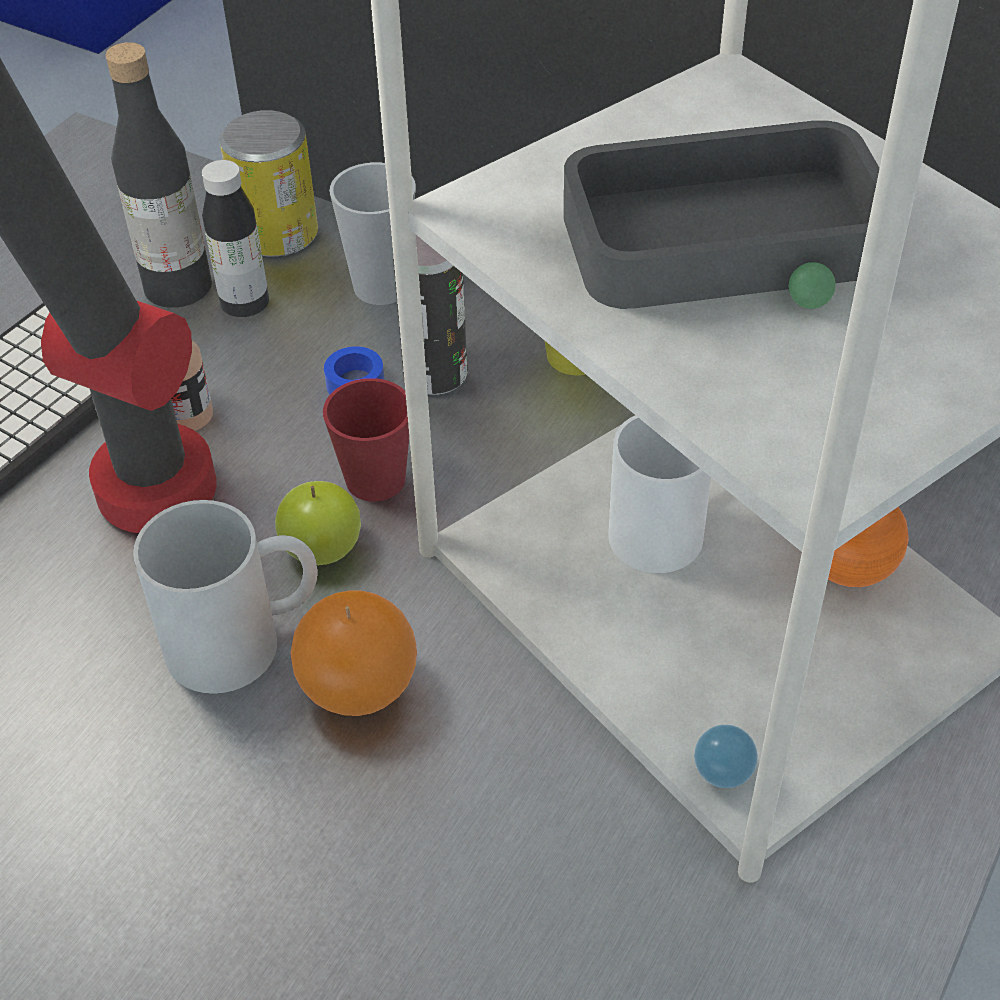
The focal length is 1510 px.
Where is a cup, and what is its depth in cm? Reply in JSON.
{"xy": [369, 417], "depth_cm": 115.9}
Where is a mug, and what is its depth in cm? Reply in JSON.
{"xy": [223, 614], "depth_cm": 98.2}
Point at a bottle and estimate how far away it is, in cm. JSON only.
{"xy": [155, 187], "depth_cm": 122.2}
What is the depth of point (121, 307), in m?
1.00
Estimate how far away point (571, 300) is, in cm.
83.1
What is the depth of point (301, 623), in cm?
100.0
